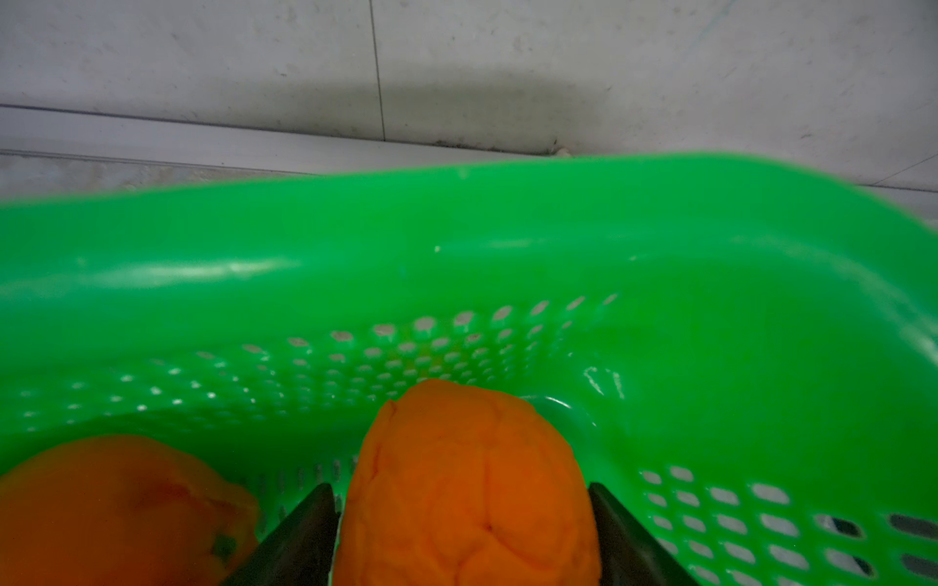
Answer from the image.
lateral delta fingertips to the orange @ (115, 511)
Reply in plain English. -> With respect to the gripper tips, the lateral displacement of the orange @ (115, 511) is 7.2 cm left.
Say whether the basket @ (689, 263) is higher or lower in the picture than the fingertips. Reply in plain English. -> The basket @ (689, 263) is higher in the picture.
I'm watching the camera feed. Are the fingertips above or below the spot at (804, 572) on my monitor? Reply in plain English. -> In the camera image, the fingertips are above the spot at (804, 572).
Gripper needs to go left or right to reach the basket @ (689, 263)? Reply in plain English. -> Relative to the gripper, the basket @ (689, 263) is on the right.
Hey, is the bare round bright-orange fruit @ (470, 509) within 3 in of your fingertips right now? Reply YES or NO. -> YES
